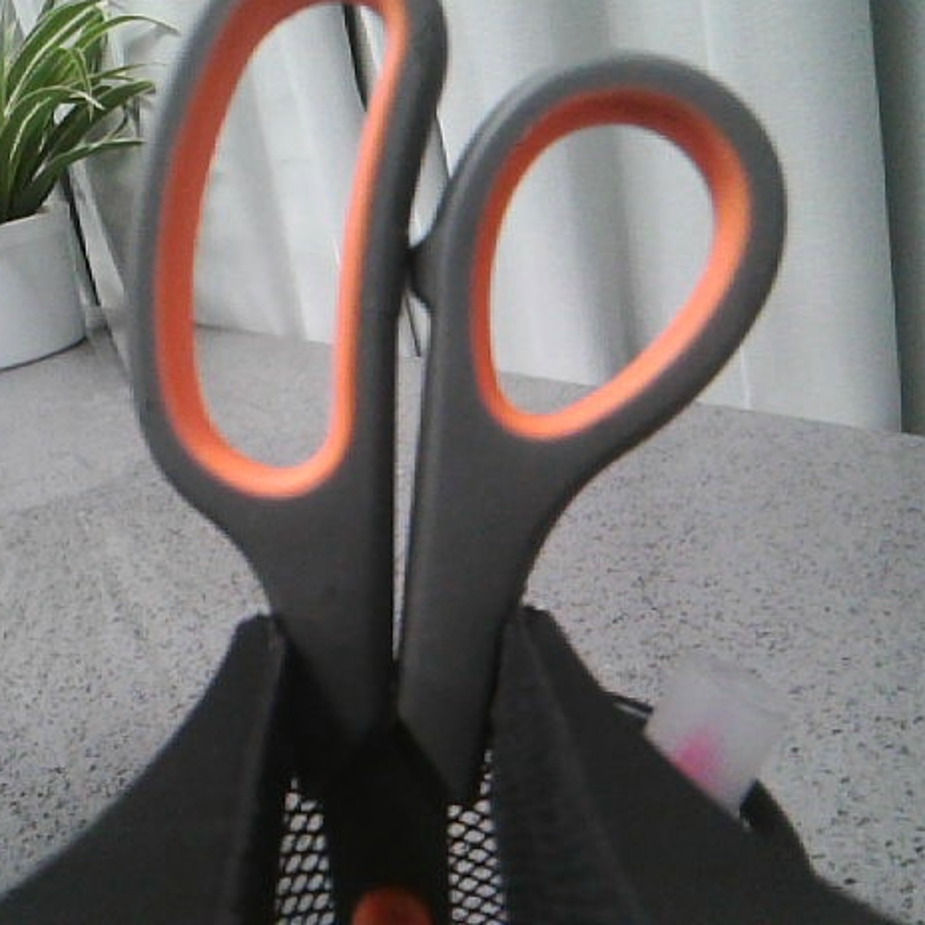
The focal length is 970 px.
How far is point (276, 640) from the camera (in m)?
0.105
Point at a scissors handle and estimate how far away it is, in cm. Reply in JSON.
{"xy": [311, 521], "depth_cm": 10.6}
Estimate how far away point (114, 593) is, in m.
0.444
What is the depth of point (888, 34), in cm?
41.8
